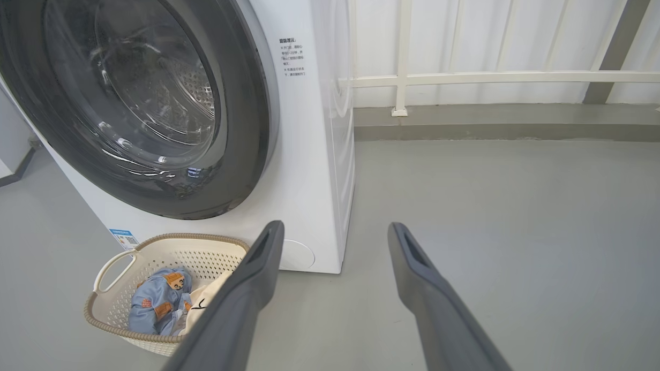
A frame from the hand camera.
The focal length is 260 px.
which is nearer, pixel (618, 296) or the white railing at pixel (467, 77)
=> pixel (618, 296)
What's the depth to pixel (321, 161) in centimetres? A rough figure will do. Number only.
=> 41
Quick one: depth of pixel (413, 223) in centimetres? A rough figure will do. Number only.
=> 70
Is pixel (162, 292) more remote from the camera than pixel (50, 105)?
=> Yes.
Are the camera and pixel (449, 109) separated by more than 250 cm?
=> No.
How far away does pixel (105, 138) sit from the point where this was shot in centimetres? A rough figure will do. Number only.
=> 46
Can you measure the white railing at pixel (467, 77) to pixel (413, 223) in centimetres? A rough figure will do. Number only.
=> 72
